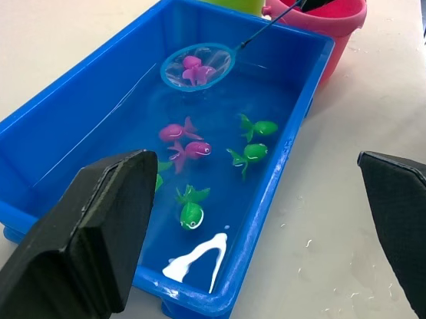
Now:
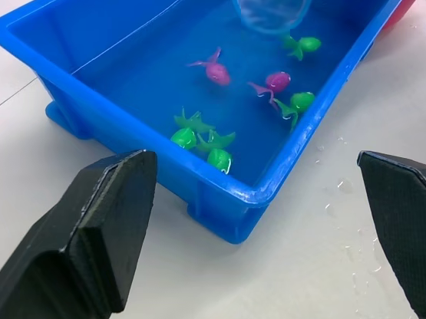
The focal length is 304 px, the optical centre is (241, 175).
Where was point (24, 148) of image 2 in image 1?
out of view
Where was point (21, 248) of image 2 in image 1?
on the gripper
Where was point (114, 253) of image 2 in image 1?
on the gripper
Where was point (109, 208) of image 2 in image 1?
on the gripper
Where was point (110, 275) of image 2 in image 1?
on the gripper
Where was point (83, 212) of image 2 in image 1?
on the gripper
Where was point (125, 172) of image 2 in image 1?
on the gripper
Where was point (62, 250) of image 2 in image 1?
on the gripper
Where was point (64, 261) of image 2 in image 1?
on the gripper
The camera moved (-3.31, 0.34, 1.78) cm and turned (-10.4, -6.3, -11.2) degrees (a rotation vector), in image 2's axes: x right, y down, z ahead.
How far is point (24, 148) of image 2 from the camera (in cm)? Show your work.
Match in image 1: out of view, so can't triangulate
Estimated depth ≈ 22.5 cm
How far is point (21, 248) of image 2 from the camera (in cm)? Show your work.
Match in image 1: it moves with the camera, so can't triangulate
Estimated depth ≈ 5.5 cm
